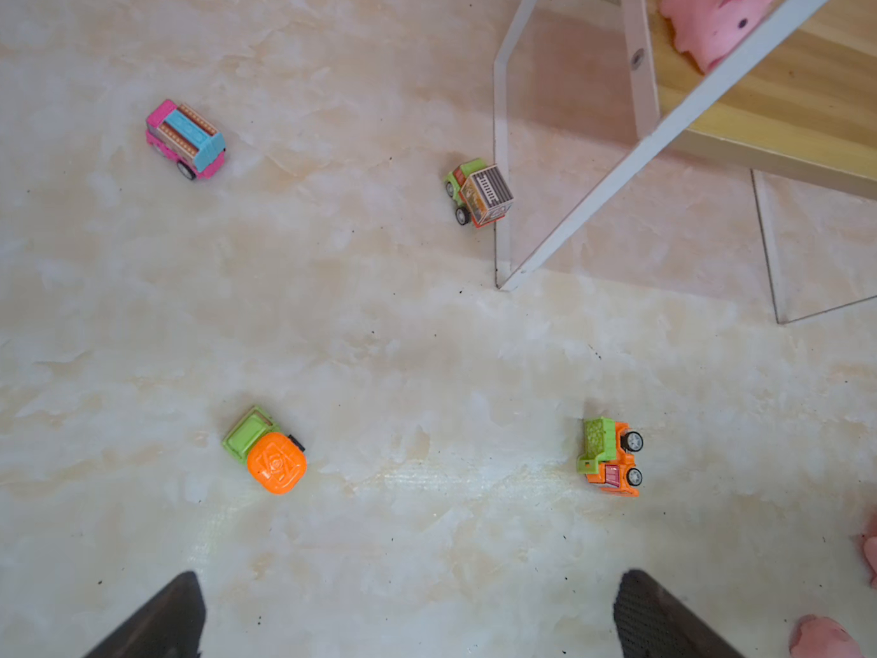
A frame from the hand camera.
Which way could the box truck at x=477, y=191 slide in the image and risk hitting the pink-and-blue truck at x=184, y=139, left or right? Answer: left
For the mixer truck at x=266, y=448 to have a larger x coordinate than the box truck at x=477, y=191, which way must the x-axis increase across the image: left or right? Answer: left
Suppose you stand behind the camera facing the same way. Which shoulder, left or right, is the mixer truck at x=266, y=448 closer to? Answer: left
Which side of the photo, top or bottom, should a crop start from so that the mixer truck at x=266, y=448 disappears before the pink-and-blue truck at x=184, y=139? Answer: bottom
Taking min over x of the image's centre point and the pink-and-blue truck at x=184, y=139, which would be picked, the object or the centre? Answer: the object
